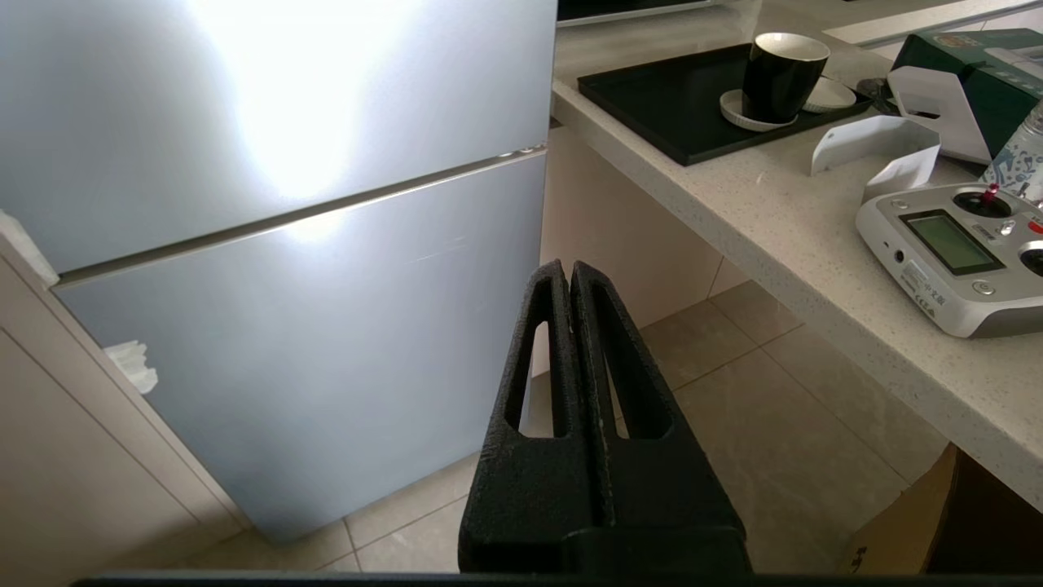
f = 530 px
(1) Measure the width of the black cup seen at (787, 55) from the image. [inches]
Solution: About 3.2 inches.
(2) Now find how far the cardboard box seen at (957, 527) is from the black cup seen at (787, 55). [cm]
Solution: Straight line: 77.3 centimetres.
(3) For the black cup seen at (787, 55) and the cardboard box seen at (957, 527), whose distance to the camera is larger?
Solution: Farther: the cardboard box
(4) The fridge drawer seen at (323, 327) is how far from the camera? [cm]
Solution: Around 76.1 centimetres.
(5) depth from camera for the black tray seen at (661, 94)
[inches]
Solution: Depth: 29.7 inches.
